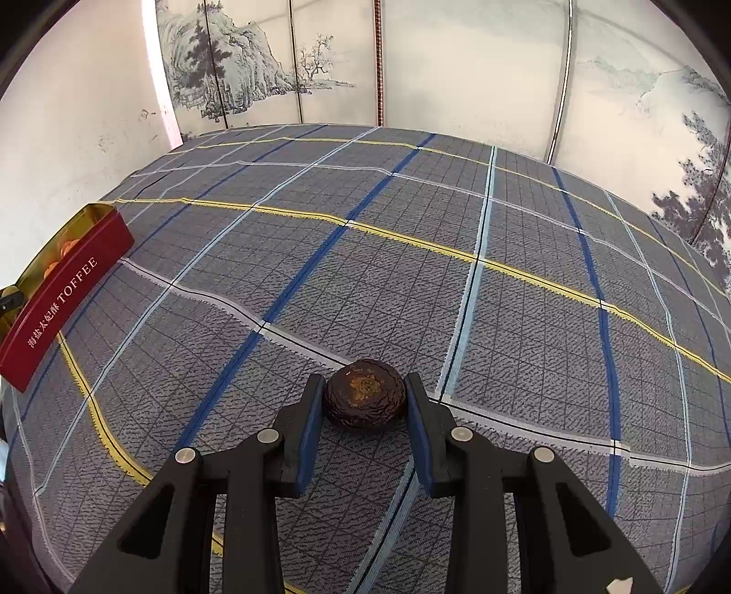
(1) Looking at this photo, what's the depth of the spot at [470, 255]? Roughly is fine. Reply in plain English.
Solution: The camera is 19 centimeters from the spot at [470, 255].
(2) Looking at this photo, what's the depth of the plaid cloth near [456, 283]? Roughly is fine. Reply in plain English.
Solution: The camera is 17 centimeters from the plaid cloth near [456, 283].
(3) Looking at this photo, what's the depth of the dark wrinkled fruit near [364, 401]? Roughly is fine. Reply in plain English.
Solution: The camera is 10 centimeters from the dark wrinkled fruit near [364, 401].
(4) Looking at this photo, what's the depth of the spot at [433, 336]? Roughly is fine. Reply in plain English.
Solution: The camera is 15 centimeters from the spot at [433, 336].
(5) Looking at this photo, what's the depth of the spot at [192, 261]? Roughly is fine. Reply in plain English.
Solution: The camera is 20 centimeters from the spot at [192, 261].
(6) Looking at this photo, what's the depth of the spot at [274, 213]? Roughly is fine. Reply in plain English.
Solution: The camera is 23 centimeters from the spot at [274, 213].
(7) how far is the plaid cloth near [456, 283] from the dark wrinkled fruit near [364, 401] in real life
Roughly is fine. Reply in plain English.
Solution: Straight line: 10 centimeters.
